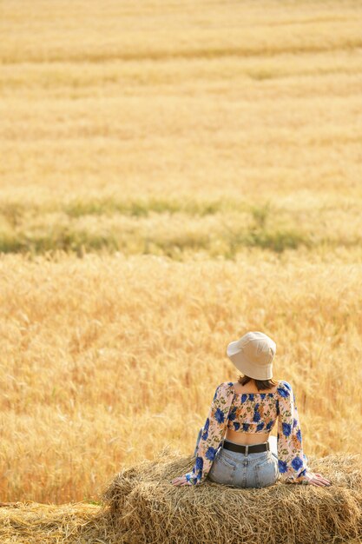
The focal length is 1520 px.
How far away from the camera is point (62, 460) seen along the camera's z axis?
9172 mm

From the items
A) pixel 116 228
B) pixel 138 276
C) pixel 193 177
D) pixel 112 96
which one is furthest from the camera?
pixel 112 96

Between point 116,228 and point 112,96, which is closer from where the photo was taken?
point 116,228

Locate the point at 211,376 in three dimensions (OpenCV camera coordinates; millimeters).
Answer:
(232, 800, 11656)

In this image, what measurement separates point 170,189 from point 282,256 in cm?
934

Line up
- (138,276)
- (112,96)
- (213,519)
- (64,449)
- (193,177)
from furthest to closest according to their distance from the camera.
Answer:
1. (112,96)
2. (193,177)
3. (138,276)
4. (64,449)
5. (213,519)

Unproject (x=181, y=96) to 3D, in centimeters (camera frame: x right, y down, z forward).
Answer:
(0, -605, 5250)

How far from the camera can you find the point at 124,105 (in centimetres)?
4794

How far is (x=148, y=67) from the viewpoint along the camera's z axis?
62500mm

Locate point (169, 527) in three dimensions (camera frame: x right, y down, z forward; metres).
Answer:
(-0.05, 1.18, 7.04)

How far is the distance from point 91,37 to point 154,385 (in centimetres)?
6786

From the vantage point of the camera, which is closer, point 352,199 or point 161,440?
point 161,440

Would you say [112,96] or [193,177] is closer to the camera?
[193,177]

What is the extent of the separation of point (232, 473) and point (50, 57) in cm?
6366

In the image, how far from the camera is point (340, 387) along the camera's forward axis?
36.9 feet

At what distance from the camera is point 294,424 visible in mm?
7523

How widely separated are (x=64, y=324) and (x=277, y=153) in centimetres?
2206

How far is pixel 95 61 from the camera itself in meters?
69.2

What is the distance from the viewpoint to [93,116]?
4525 cm

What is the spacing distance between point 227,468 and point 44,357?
203 inches

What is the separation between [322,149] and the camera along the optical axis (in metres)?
36.1

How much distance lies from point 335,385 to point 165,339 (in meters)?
2.38

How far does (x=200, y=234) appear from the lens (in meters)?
22.7
